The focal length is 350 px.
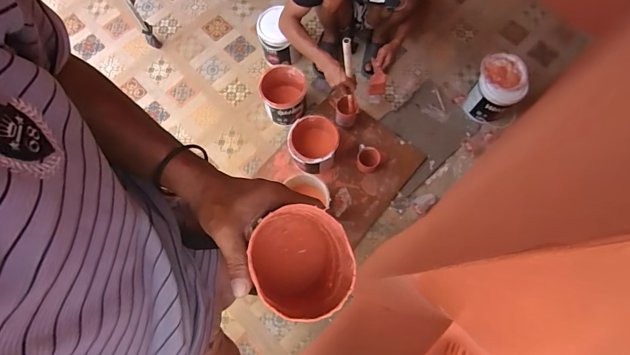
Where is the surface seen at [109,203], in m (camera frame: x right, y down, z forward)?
(-0.149, 0.019, 0.254)

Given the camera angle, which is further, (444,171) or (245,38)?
(245,38)

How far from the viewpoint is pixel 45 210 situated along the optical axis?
0.638 ft

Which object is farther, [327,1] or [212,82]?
[212,82]

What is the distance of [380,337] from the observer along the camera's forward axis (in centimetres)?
122.4

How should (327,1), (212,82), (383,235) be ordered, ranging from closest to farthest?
(327,1) → (383,235) → (212,82)

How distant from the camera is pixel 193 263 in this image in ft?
1.431

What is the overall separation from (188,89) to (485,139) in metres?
1.288

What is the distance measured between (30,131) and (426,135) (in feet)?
4.759

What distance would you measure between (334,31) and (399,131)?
1.742 feet

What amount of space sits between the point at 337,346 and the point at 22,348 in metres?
1.199

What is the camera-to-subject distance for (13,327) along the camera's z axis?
18.0 cm

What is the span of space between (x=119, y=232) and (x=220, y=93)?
1374mm

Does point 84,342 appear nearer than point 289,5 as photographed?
Yes

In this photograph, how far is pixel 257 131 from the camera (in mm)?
1502

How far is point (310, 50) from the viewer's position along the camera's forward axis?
121.2cm

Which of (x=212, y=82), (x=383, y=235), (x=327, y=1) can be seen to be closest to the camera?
(x=327, y=1)

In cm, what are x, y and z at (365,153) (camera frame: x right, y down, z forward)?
(20.1, -9.5, 138.9)

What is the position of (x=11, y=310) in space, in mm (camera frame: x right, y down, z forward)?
(-155, 68, 179)

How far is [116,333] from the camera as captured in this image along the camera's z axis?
0.259 metres

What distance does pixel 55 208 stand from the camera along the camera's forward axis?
202 millimetres

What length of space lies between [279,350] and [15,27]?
50.19 inches

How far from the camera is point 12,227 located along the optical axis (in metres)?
0.178
